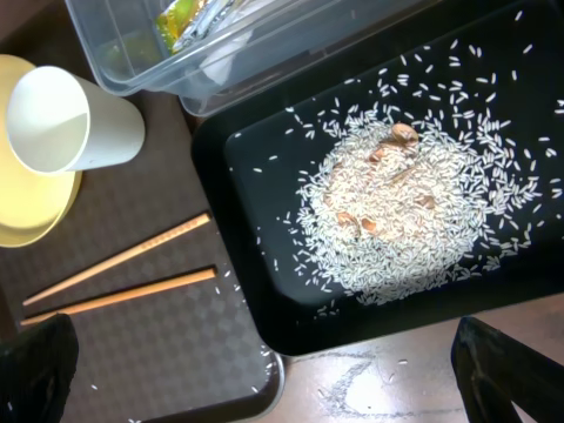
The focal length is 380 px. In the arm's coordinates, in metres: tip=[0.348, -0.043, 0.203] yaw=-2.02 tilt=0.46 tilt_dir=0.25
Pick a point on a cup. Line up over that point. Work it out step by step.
Cup: pixel (76, 127)
Going straight down, the gripper lands at: (343, 233)
Error right in the picture ≈ -0.201 m
Error up in the picture ≈ 0.082 m
Picture right, in the arm's axes = (cos(yaw), sin(yaw)) = (cos(-2.02), sin(-2.02)) = (-0.434, -0.901)
Picture up, in the arm's axes = (-sin(yaw), cos(yaw)) = (0.901, -0.434)
Move = error right × picture right + error up × picture up = -0.201 × (-0.434, -0.901) + 0.082 × (0.901, -0.434) = (0.161, 0.146) m
Goal = tip + move = (0.348, -0.043) + (0.161, 0.146) = (0.509, 0.103) m
Length of the move = √(0.161² + 0.146²) = 0.217 m
Lined up already (within 0.02 m)? 0.217 ≥ 0.02, so no
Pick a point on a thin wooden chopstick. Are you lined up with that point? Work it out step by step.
Thin wooden chopstick: pixel (199, 221)
Going straight down, the gripper lands at: (343, 233)
Error right in the picture ≈ -0.122 m
Error up in the picture ≈ 0.004 m
Picture right, in the arm's axes = (cos(yaw), sin(yaw)) = (cos(-2.02), sin(-2.02)) = (-0.434, -0.901)
Picture up, in the arm's axes = (-sin(yaw), cos(yaw)) = (0.901, -0.434)
Move = error right × picture right + error up × picture up = -0.122 × (-0.434, -0.901) + 0.004 × (0.901, -0.434) = (0.057, 0.108) m
Goal = tip + move = (0.348, -0.043) + (0.057, 0.108) = (0.405, 0.065) m
Length of the move = √(0.057² + 0.108²) = 0.122 m
Lined up (within 0.02 m)? 0.122 ≥ 0.02, so no
